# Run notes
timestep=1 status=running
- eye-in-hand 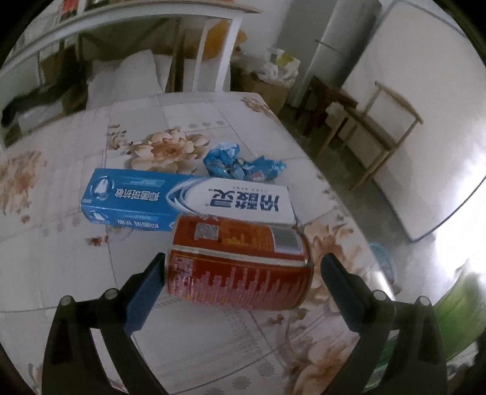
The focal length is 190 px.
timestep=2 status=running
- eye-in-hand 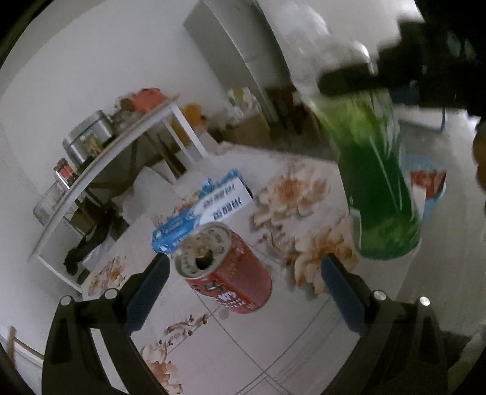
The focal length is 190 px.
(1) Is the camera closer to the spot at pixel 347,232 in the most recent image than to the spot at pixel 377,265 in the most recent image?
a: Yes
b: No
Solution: b
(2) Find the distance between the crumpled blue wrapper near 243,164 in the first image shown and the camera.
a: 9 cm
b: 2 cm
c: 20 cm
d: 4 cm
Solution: c
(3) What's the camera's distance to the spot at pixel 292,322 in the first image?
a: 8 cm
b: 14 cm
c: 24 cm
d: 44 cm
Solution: b
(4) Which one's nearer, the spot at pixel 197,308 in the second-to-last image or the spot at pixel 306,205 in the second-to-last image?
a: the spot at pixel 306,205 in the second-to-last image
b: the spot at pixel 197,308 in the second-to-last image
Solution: b
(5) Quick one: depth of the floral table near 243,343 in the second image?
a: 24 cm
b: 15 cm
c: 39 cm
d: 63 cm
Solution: b
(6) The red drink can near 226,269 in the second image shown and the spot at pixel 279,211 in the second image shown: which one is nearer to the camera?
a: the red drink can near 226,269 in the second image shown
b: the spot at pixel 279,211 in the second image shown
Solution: a
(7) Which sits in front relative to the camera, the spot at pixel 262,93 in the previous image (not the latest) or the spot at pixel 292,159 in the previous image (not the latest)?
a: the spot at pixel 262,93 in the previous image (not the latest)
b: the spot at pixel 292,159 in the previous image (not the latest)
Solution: b
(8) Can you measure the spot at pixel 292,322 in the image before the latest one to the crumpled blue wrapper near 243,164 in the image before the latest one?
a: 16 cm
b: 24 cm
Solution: a
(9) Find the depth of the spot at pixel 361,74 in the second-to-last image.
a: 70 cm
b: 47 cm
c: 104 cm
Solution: c
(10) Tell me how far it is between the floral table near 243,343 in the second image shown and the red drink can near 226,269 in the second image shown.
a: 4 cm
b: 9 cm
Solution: b
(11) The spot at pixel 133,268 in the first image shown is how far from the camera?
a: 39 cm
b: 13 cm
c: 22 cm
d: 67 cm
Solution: b
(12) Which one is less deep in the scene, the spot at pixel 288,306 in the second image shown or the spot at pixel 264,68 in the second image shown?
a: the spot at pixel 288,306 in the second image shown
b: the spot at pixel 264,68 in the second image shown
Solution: a
